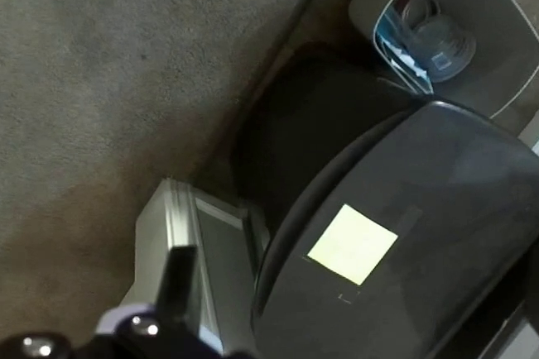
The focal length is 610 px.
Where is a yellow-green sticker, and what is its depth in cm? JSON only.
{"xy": [353, 243], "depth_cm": 69.9}
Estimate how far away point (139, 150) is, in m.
1.213
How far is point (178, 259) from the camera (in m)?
0.146
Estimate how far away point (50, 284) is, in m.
1.314
